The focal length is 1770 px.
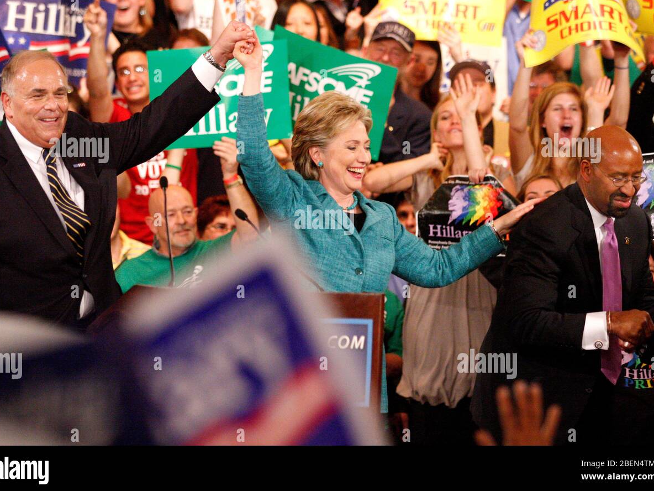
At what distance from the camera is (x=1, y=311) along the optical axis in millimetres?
5432

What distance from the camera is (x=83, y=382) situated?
4593 mm

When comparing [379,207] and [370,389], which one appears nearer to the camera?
[370,389]

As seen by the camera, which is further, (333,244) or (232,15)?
(232,15)

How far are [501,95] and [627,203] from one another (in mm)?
4386

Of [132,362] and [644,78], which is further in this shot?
[644,78]

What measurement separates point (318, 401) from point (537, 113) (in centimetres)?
455

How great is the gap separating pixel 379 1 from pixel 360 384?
5410 mm

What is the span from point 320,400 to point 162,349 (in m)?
0.43

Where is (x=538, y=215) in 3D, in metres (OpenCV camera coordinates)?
(0.73, -0.10, 6.15)

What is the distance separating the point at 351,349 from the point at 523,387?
5.79 feet

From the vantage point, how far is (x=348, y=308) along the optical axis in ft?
15.4

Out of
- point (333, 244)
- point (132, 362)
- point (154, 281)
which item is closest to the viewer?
point (132, 362)

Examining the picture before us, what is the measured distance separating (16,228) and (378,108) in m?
3.73

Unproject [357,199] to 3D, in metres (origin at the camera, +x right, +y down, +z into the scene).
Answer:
(0.10, -0.16, 5.99)

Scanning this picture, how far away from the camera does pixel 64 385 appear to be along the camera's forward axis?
182 inches

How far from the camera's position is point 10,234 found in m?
5.38

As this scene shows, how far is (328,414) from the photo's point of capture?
15.2ft

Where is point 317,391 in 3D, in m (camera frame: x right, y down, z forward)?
(-0.03, 0.38, 4.63)

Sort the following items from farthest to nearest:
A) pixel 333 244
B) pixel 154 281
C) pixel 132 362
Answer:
1. pixel 154 281
2. pixel 333 244
3. pixel 132 362

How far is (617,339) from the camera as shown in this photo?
19.6ft

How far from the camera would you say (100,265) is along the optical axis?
570cm

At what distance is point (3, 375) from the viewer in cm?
471
